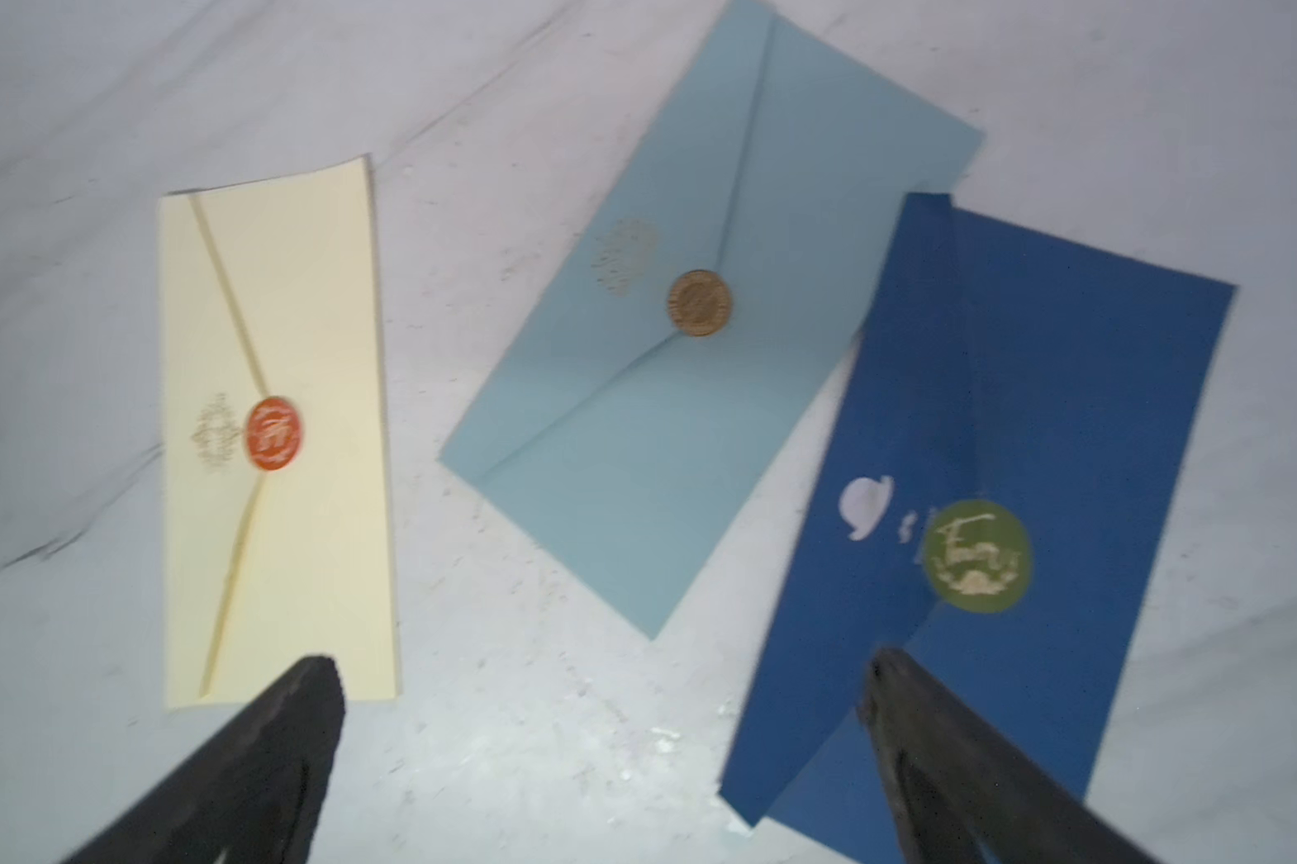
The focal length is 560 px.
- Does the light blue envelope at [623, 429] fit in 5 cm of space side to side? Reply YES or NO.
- NO
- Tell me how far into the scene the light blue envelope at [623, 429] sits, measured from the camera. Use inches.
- 8.9 in
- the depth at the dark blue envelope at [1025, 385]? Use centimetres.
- 20.1 cm
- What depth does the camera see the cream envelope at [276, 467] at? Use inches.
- 10.0 in
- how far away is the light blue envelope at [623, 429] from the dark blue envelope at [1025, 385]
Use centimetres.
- 14.8 cm
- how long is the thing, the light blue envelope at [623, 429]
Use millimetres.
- 222 mm
